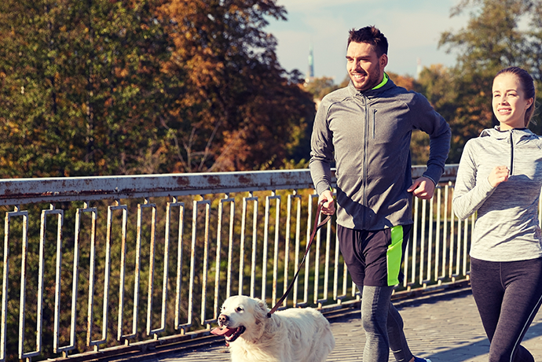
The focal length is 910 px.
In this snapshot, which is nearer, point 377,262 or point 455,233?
point 377,262

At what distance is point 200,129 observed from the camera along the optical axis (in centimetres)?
4104

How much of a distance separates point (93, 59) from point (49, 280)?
18.0 m

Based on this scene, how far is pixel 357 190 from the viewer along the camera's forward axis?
472 centimetres

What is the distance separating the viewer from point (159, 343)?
280 inches

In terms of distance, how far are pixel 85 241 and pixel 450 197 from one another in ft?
15.0

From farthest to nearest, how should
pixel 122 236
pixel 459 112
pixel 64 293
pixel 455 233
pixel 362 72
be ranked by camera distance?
1. pixel 459 112
2. pixel 64 293
3. pixel 455 233
4. pixel 122 236
5. pixel 362 72

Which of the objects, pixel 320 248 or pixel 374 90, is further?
pixel 320 248

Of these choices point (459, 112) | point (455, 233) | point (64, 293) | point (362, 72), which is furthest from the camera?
point (459, 112)

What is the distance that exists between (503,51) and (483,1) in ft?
15.4

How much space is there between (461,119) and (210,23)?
36019 millimetres

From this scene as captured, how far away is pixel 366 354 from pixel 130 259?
27.6 ft

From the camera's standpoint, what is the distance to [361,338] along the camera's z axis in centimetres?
766

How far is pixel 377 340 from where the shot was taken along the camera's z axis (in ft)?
15.4

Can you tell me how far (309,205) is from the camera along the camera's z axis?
890cm

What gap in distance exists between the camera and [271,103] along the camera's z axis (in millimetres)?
40838

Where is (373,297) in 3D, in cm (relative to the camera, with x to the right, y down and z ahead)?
(53, 60, 467)

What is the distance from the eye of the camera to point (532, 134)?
432 centimetres

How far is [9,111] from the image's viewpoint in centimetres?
3507

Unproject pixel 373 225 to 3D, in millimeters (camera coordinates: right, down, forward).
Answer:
(532, 230, 4690)

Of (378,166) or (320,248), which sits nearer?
(378,166)

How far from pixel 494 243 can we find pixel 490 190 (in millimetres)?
265

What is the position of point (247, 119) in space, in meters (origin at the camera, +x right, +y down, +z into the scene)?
(-1.01, -2.71, 40.39)
